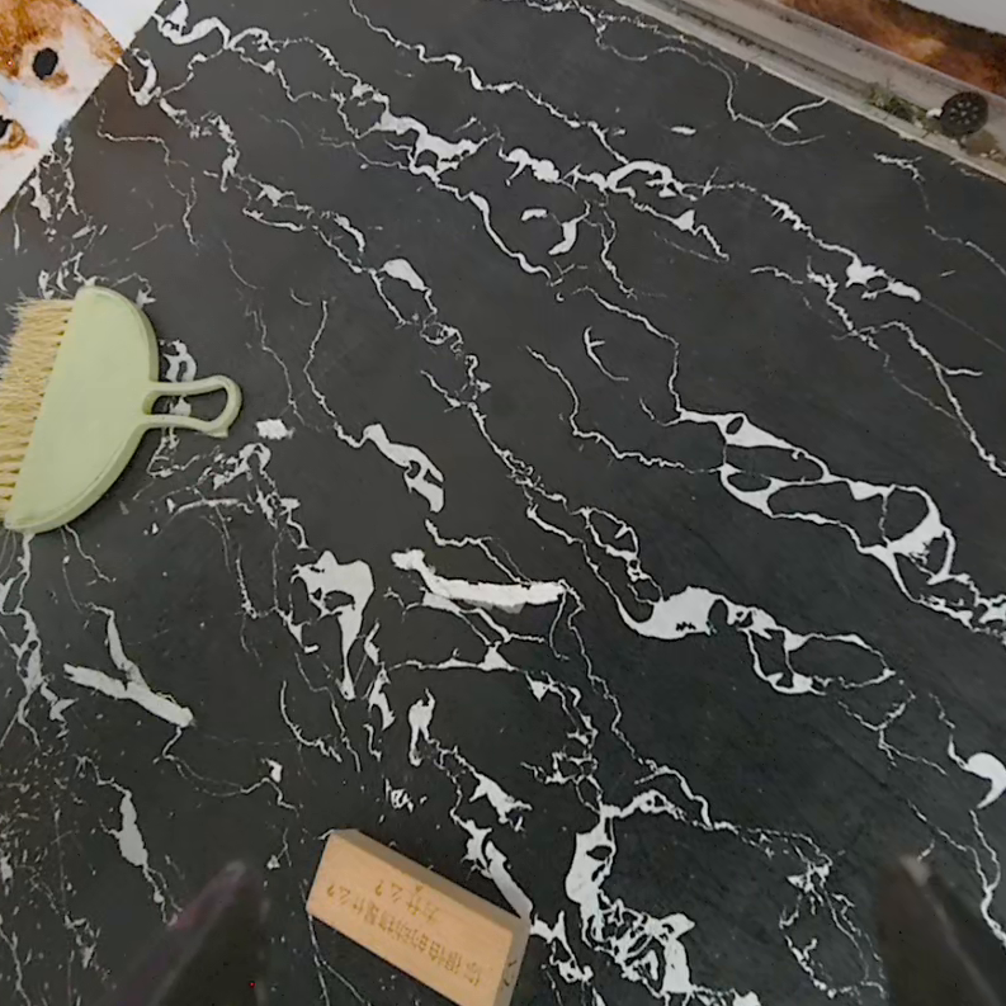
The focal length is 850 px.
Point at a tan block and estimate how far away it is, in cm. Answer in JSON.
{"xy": [415, 916], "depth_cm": 27.6}
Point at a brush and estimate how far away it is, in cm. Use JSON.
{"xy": [69, 415], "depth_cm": 41.8}
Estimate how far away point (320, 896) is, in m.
0.29
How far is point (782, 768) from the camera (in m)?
0.26
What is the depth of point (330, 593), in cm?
34.3
